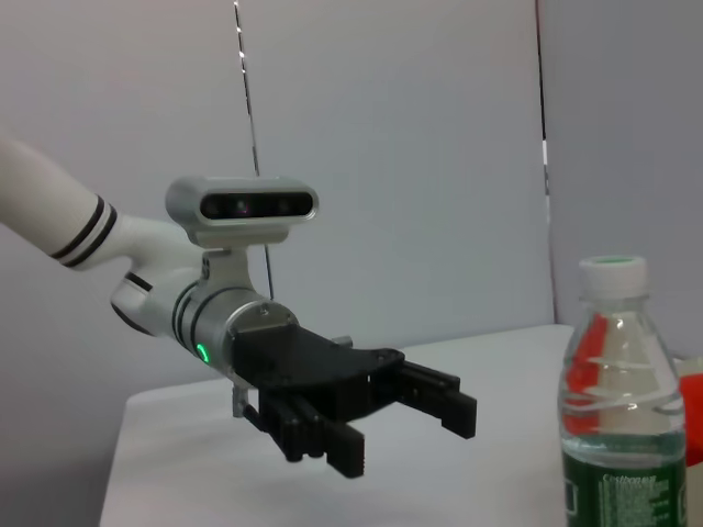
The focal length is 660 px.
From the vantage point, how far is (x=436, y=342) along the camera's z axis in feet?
3.064

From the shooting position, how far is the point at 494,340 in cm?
90.8

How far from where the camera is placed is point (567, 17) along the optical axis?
0.857 metres

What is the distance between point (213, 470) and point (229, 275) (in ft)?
0.695

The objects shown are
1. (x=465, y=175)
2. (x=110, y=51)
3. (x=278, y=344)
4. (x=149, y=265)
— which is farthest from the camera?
(x=465, y=175)

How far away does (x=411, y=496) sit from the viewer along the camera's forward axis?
19.32 inches

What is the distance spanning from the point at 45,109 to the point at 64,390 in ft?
1.111

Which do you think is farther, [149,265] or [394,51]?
[394,51]

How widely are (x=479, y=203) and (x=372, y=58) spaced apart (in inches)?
9.64

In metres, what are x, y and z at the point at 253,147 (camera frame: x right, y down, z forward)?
(-0.134, -0.149, 0.845)

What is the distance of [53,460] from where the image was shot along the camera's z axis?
829 millimetres

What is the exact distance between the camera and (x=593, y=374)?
325mm

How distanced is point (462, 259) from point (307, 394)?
0.627m

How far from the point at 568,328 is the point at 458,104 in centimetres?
34.7

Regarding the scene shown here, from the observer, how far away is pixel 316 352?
1.232 ft

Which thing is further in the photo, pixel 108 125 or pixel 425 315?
pixel 425 315

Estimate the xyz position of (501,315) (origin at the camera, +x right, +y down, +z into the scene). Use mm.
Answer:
(205, 74, 960)

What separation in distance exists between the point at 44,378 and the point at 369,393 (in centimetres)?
61.2

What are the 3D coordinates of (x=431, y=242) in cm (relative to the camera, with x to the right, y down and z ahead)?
(10.0, -3.2, 92.2)

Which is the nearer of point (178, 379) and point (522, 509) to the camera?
point (522, 509)

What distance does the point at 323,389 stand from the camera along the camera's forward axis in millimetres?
337

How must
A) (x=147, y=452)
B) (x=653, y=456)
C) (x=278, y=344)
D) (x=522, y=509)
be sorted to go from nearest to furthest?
(x=653, y=456), (x=278, y=344), (x=522, y=509), (x=147, y=452)

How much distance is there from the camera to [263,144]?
2.784 feet
